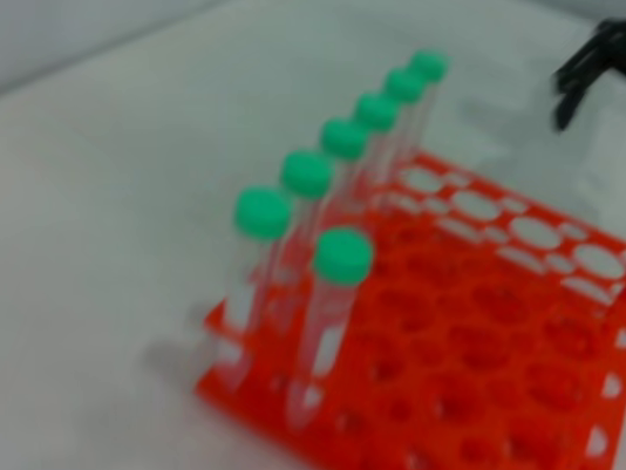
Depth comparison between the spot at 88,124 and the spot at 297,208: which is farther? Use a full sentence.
Seen from the camera, of the spot at 88,124 and the spot at 297,208 the further one is the spot at 88,124.
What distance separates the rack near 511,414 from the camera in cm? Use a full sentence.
The camera is separated from the rack near 511,414 by 30.5 cm.
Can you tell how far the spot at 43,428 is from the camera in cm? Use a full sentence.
The z-distance from the camera to the spot at 43,428 is 30.8 cm.
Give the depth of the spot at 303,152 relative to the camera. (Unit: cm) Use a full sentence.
The z-distance from the camera to the spot at 303,152 is 29.3 cm.
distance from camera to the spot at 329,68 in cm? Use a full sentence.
Seen from the camera, the spot at 329,68 lies at a depth of 62.1 cm.
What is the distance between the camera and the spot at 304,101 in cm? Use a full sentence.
From the lens, the spot at 304,101 is about 56.6 cm away.
